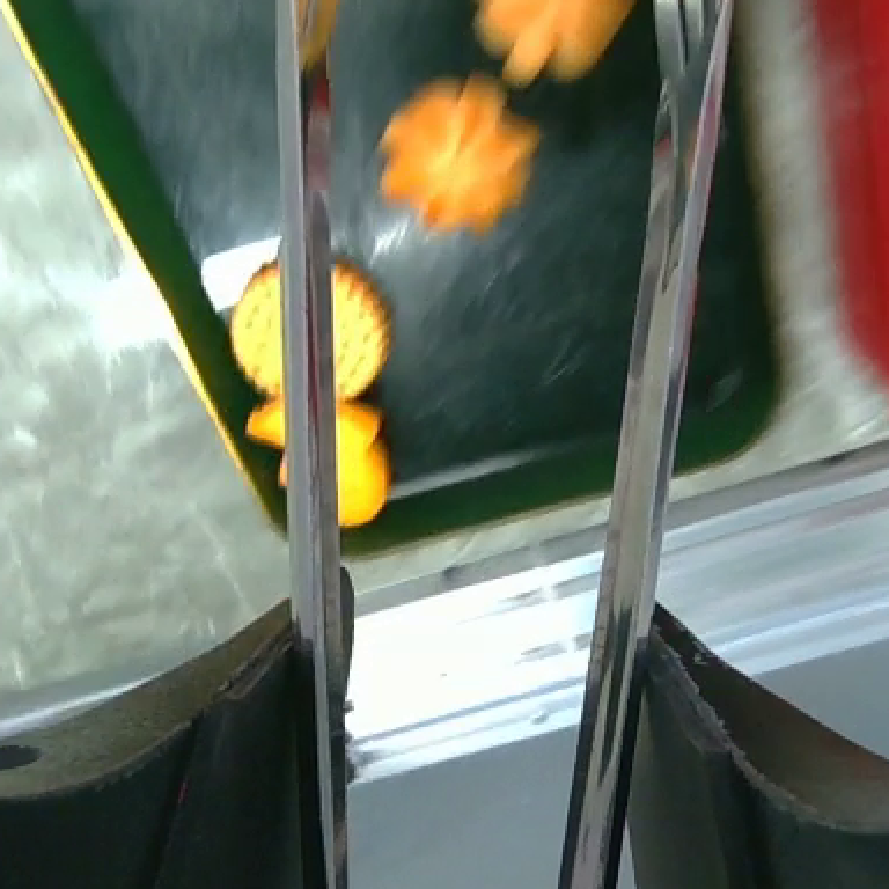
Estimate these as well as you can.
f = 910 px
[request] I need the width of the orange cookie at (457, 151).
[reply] 4.1 centimetres
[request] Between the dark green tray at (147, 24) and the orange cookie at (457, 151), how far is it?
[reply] 9.1 centimetres
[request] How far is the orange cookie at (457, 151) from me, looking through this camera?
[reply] 25.7 centimetres
